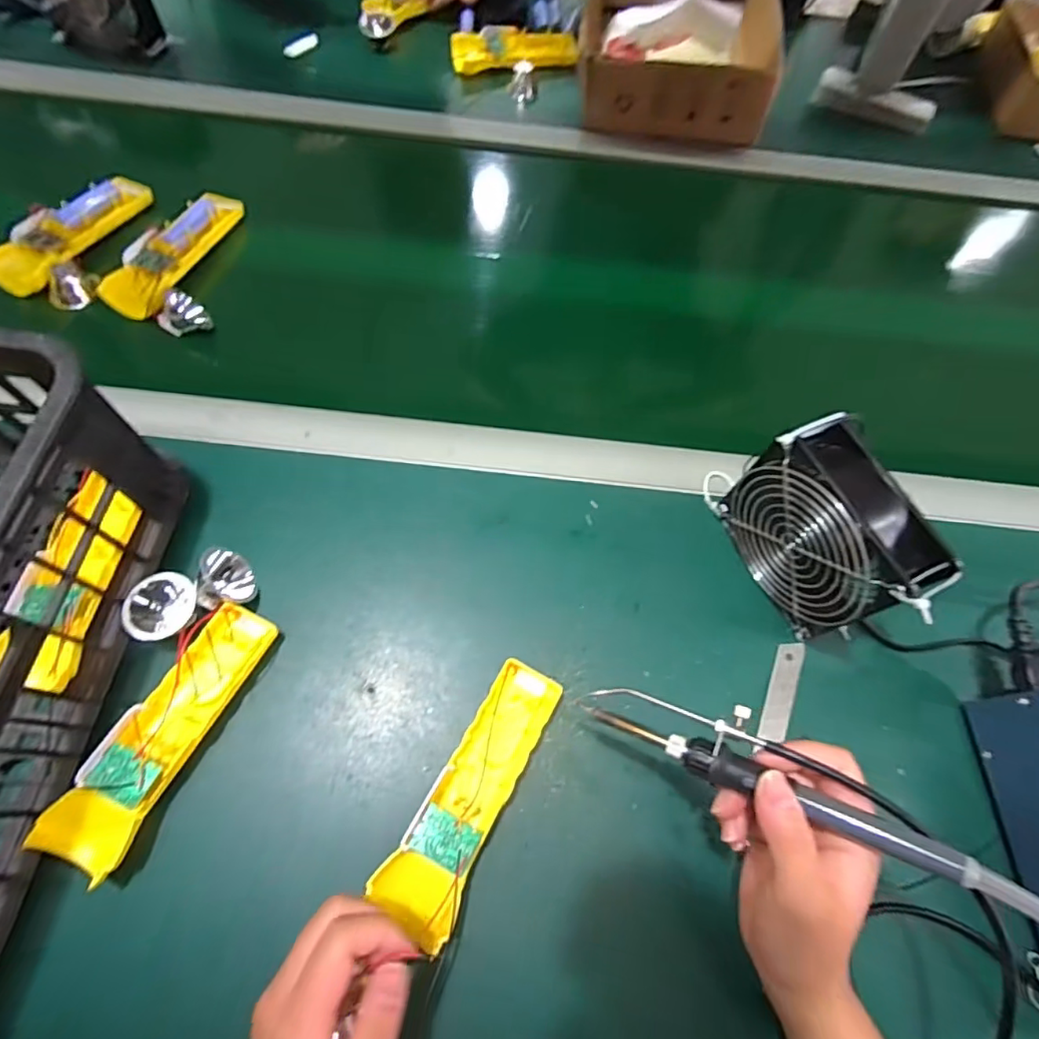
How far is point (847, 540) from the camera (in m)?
0.356
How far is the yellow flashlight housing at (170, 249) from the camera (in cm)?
53.5
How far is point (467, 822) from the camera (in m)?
0.336
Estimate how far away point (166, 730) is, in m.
0.335
